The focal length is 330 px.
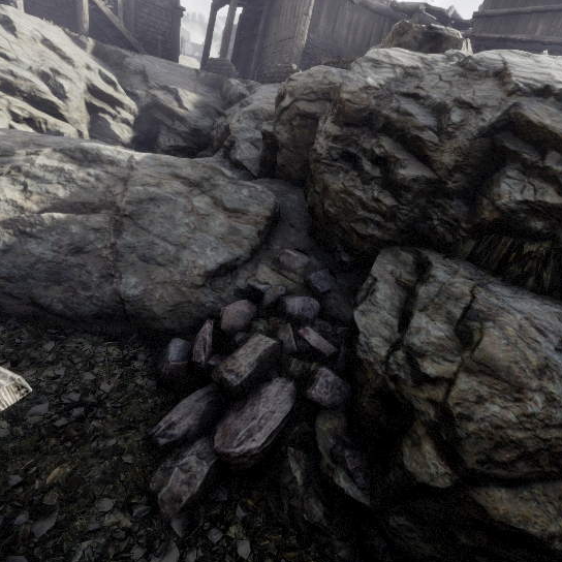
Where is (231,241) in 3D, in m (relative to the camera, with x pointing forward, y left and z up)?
(6.93, 1.00, 0.82)

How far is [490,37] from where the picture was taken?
1259 centimetres

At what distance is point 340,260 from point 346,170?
1724 millimetres

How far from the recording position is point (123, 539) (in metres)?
3.50

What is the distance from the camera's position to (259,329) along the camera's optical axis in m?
5.76

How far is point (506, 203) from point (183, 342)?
210 inches

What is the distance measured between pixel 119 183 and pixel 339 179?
14.3 feet

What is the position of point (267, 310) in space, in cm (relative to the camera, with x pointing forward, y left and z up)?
(625, 25, -56)

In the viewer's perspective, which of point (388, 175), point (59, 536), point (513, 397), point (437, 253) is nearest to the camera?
point (513, 397)

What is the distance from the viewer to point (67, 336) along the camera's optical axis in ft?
19.5

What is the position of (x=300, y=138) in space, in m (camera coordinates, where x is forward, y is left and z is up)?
(8.69, -0.52, 3.71)

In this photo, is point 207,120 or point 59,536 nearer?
point 59,536

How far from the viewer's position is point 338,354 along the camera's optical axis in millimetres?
5091

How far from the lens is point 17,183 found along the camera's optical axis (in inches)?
252

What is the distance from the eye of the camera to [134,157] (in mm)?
7012

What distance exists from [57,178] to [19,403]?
13.7 feet

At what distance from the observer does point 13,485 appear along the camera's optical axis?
3.77m

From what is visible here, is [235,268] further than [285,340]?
Yes

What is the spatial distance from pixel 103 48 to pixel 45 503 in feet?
59.6

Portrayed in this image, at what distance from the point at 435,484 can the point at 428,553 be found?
90 cm

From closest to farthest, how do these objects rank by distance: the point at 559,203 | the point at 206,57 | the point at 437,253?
the point at 559,203 < the point at 437,253 < the point at 206,57

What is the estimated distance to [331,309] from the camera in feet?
20.1
